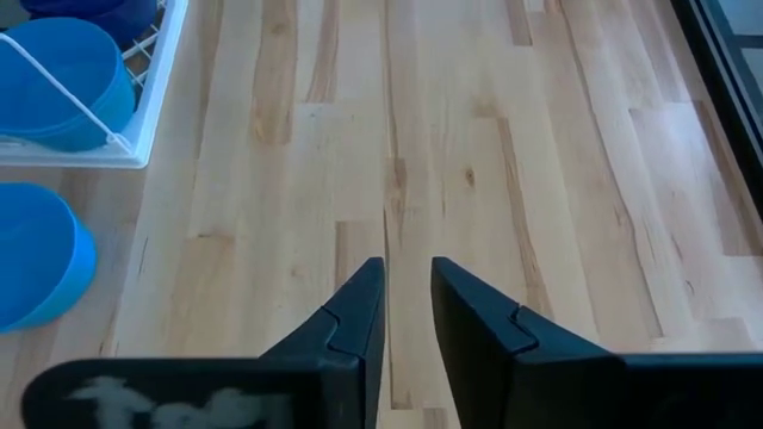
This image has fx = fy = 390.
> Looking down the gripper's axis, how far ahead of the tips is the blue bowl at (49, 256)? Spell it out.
One hundred ninety-two millimetres
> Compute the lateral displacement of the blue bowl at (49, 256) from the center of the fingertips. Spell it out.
Left by two hundred eighty-eight millimetres
